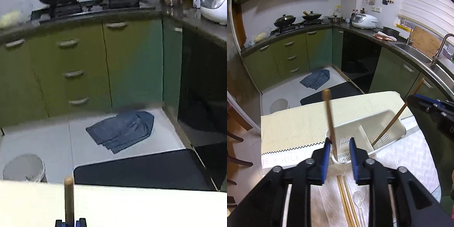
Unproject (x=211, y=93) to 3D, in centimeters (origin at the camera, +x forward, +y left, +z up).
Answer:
(109.7, -47.8, 11.9)

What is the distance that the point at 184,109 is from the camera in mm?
1470

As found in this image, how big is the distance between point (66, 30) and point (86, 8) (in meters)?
0.30

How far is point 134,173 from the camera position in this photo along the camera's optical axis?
1.35 metres

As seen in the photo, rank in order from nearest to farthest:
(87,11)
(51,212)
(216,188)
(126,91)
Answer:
1. (51,212)
2. (216,188)
3. (87,11)
4. (126,91)

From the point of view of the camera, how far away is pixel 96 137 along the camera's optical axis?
1640mm

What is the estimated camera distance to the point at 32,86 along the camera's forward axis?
1.56 metres

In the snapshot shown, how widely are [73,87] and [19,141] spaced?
0.57 m

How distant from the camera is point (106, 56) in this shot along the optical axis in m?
1.56

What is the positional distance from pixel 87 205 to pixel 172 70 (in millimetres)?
1312

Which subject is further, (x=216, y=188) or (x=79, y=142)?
(x=79, y=142)

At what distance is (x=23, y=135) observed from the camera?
1725 mm

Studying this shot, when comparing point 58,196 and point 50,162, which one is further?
point 50,162

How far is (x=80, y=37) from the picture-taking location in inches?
57.23

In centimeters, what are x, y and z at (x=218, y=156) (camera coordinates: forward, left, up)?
(111.0, -53.6, -18.3)

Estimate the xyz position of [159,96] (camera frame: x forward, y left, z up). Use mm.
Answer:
(1826, -354, 135)

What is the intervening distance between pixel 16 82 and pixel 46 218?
4.421ft

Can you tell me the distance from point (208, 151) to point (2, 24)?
153.0 cm

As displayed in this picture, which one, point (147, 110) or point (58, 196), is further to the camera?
point (147, 110)

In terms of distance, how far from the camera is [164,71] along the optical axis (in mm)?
1668

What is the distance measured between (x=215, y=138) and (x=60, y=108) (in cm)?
108.8

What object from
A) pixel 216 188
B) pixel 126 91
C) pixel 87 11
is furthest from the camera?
pixel 126 91

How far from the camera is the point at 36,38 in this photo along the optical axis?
4.577 feet
